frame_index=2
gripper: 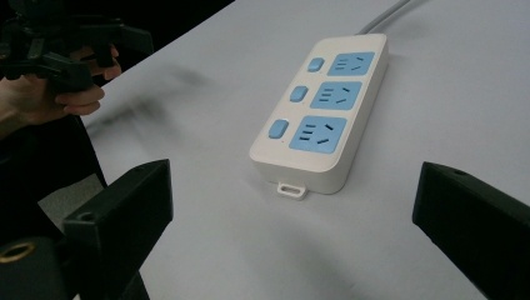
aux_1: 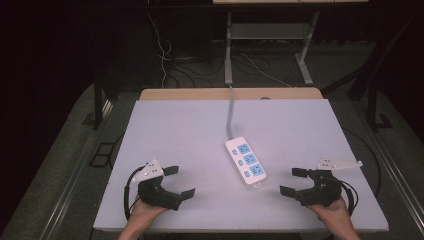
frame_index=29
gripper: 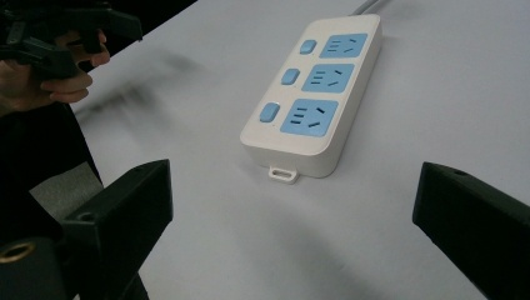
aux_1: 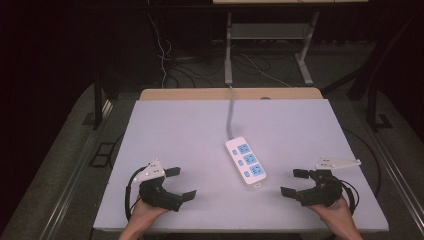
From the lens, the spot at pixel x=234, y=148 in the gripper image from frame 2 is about 263 mm away.
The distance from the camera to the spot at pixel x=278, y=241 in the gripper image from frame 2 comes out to 183 mm.
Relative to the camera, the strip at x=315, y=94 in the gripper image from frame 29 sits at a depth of 205 mm.
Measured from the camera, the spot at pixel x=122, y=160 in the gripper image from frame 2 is 321 mm away.
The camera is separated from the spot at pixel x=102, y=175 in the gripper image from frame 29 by 287 mm.
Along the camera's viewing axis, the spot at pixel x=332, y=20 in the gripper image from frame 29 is 263 mm out.
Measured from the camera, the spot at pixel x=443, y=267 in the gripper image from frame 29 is 136 mm away.
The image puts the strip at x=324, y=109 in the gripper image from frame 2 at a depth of 209 mm.
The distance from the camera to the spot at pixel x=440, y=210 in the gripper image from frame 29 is 84 mm.
